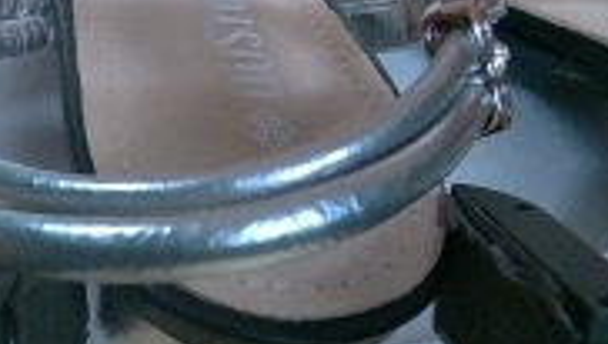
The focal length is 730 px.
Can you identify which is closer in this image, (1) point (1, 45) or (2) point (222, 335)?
(2) point (222, 335)

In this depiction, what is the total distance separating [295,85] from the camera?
10.5 cm

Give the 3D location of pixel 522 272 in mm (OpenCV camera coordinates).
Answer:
(26, 12, 89)

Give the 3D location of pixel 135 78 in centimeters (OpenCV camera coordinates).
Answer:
(-2.3, -1.3, 10.0)

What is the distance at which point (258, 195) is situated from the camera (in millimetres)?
75

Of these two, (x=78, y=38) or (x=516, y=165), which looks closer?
(x=78, y=38)

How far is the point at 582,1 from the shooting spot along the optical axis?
19.2 centimetres

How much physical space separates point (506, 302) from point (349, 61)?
43mm

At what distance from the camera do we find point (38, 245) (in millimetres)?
68

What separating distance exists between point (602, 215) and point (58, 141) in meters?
0.132

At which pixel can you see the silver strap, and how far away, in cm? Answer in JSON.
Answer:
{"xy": [158, 195], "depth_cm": 7.1}

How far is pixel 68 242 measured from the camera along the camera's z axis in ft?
0.224

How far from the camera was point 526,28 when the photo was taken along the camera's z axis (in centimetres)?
18.6

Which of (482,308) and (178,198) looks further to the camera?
(482,308)

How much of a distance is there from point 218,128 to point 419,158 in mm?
27

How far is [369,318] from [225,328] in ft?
0.057

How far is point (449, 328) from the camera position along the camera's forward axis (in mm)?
103

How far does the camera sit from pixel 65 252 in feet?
0.224
